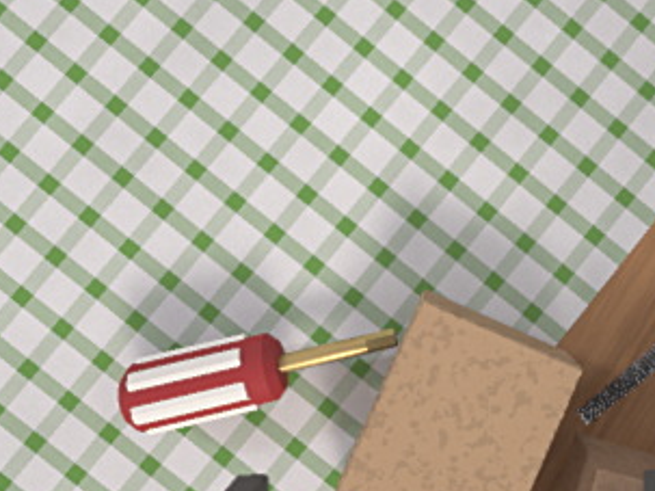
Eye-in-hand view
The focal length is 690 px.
measured depth of the screwdriver located at [223, 377] (cm) = 23.7
the bolt located at [651, 360] camera range (cm) = 22.5
d(the screwdriver located at [223, 377], the box located at [457, 435]) (cm) = 7.7
viewer distance to the box located at [457, 435] (cm) = 21.6
pixel [381, 254] depth estimate (cm) = 25.1
estimated depth of pixel [35, 301] (cm) = 27.1
pixel [390, 113] z distance from camera (cm) = 24.8
